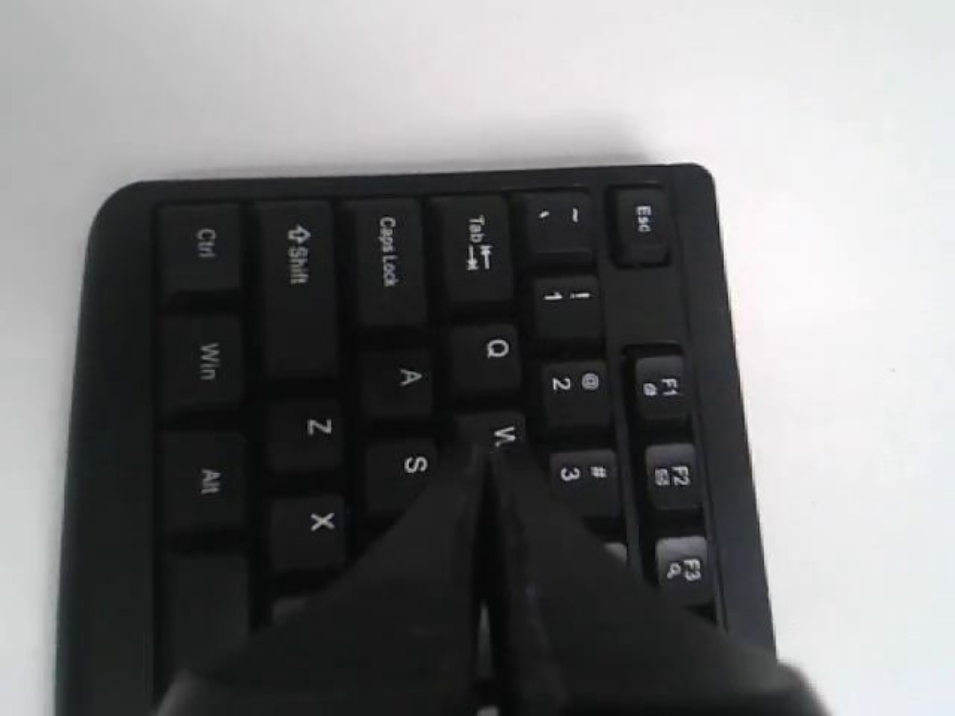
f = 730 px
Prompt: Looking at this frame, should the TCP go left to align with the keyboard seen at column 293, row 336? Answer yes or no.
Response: yes

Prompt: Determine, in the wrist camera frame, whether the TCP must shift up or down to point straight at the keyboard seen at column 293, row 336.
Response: up

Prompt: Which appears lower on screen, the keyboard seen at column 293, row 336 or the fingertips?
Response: the fingertips

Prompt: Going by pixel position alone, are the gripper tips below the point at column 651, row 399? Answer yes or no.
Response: yes

